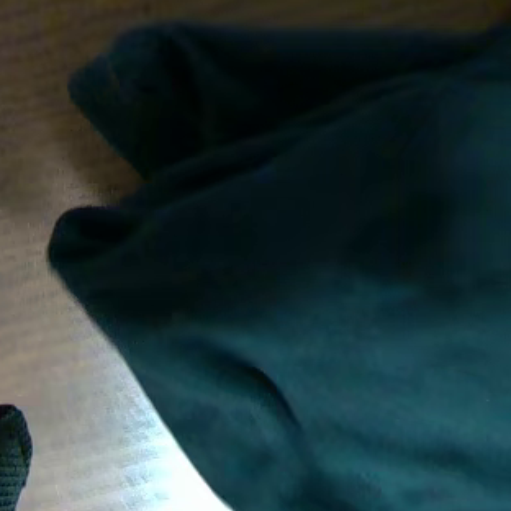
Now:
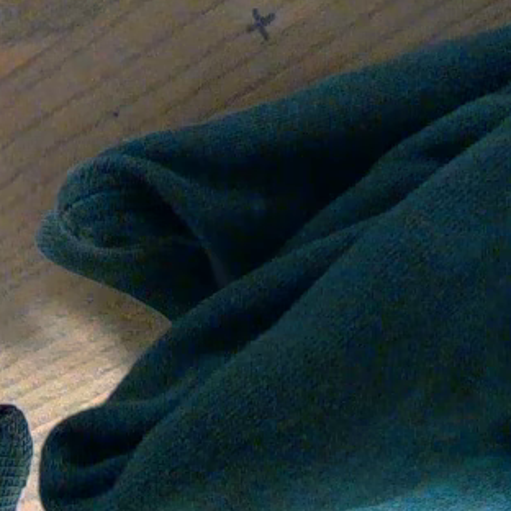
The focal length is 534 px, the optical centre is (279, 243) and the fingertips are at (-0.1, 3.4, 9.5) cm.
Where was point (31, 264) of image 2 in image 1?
[39, 109]
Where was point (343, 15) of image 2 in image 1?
out of view
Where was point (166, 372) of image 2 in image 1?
[150, 198]
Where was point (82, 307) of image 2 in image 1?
[75, 156]
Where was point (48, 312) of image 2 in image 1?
[43, 152]
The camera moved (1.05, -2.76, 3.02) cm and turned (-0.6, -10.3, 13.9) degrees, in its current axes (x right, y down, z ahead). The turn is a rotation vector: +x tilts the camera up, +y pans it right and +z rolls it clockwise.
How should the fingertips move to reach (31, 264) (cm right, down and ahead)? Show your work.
In image 1: (39, 109)
Lens distortion: small
Without the rotation = (39, 109) rotated by (0.6, 10.3, -13.9) degrees = (122, 159)
Parallax in y = 159 - 264 = -105 px
Pixels from centre = 159 - 243 = -84 px
Depth = (focal length × move down - pixels from centre × move ahead) / parallax = (534 × (-2.76) - (-84) × 3.02) / (-105) = (-1473.84 - (-253.68)) / (-105) = -1220.16 / (-105) = 11.6 cm
Right of the camera = (x - centre x) × depth / focal length = (31 - 279) × 11.6 / 534 = -5.4 cm
Down from the camera = (y - centre y) × depth / focal length = (264 - 243) × 11.6 / 534 = 0.5 cm
Offset = (right, down, depth) - fingertips = (-5.4, 0.5, 11.6) - (-0.1, 3.4, 9.5) = (-5.3, -2.9, 2.1) cm
Between the fingers? no
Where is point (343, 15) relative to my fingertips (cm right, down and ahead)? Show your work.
In image 1: out of view, so can't triangulate
Depth ≈ 10.3 cm
Right of the camera = (x - centre x) × depth / focal length = (343 - 279) × 10.3 / 534 = 1.2 cm
Down from the camera = (y - centre y) × depth / focal length = (15 - 243) × 10.3 / 534 = -4.4 cm
Offset = (right, down, depth) - fingertips = (1.2, -4.4, 10.3) - (-0.1, 3.4, 9.5) = (1.3, -7.8, 0.8) cm
Between the fingers? no
